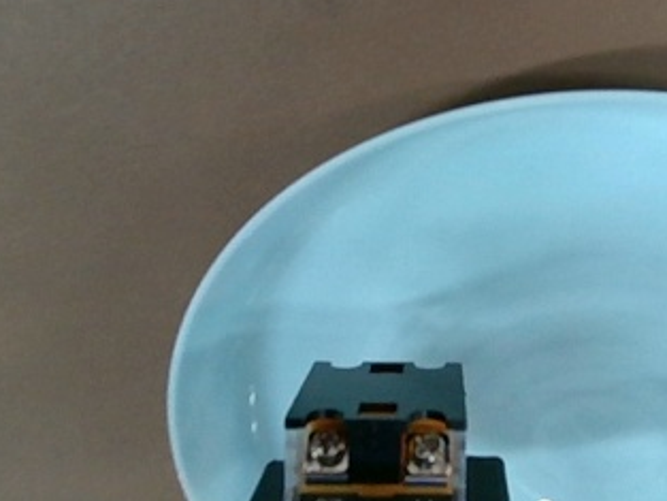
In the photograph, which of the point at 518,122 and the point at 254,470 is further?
the point at 254,470

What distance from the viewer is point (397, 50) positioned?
143 mm

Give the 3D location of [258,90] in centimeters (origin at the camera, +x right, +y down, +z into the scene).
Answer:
(-1.4, -3.0, 15.4)

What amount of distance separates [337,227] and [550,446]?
0.231ft

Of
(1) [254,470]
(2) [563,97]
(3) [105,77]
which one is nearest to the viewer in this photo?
(2) [563,97]

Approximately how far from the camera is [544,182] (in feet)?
0.479

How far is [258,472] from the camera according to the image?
0.202 meters

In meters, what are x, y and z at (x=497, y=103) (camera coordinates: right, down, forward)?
(0.025, -0.022, 0.123)

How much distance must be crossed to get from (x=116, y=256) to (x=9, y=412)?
66 millimetres

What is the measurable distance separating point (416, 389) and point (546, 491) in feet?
0.230

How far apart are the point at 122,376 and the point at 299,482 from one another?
3.53 inches

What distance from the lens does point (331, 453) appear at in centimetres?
12.9

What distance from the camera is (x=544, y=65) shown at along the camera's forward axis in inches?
5.39

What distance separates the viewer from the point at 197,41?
15.2cm

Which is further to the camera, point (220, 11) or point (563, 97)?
point (220, 11)

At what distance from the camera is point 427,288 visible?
0.167m

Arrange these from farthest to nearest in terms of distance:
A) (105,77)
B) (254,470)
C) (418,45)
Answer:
(254,470) > (105,77) > (418,45)

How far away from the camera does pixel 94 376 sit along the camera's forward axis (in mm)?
209

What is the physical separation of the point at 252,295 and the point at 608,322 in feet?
0.234

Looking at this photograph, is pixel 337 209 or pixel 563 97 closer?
pixel 563 97

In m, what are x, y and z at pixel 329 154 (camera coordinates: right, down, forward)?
(-0.001, -0.018, 0.158)

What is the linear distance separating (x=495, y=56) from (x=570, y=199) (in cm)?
3.0

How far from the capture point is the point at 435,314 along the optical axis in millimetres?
170
